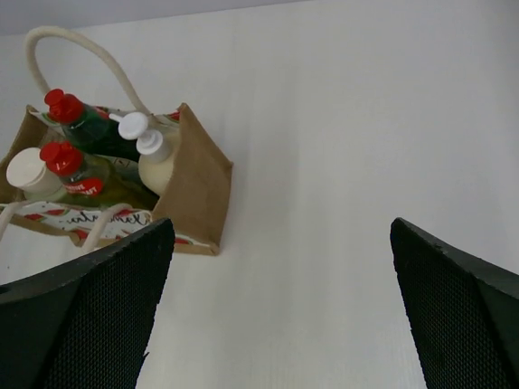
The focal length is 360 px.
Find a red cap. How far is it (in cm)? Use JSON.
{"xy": [63, 158], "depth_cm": 32.9}
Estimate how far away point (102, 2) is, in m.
0.669
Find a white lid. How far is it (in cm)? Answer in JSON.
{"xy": [27, 172], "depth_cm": 38.3}
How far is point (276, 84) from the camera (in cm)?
57.9
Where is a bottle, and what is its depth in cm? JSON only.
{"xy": [157, 147], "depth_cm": 37.0}
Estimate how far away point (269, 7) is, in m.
0.658
